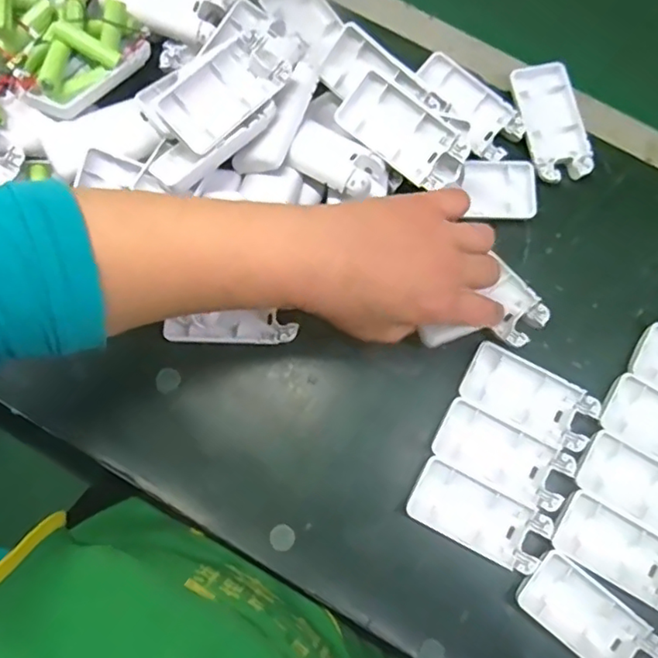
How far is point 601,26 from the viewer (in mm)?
569

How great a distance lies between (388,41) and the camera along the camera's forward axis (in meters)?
0.479

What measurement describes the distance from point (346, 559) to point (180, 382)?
17.2 centimetres

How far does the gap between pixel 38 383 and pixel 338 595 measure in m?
0.266

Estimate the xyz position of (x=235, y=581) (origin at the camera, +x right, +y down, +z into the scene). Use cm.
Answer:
(-6.4, 17.2, 38.0)

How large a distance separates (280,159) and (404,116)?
0.096 metres

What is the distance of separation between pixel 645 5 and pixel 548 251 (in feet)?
0.957

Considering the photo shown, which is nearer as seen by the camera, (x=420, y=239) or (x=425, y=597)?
(x=420, y=239)

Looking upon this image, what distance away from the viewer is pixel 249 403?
0.419m

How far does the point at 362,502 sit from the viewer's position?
0.401m

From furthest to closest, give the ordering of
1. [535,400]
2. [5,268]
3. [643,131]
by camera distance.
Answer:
[643,131]
[535,400]
[5,268]

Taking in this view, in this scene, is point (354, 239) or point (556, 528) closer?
point (354, 239)

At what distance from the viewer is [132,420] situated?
1.352 ft

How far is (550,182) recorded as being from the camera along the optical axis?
0.452 meters

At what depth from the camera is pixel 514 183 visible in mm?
449

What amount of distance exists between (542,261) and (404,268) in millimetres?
167

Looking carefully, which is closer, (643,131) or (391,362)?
(391,362)

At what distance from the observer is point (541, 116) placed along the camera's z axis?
1.510 ft

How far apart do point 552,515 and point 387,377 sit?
0.147 metres

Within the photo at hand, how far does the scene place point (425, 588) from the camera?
39.0cm

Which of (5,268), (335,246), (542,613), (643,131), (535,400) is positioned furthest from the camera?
(643,131)

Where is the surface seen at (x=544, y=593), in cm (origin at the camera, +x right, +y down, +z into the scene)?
(14.5, 17.8, 38.5)

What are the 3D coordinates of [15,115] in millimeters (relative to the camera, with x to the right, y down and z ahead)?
(-237, -161, 427)
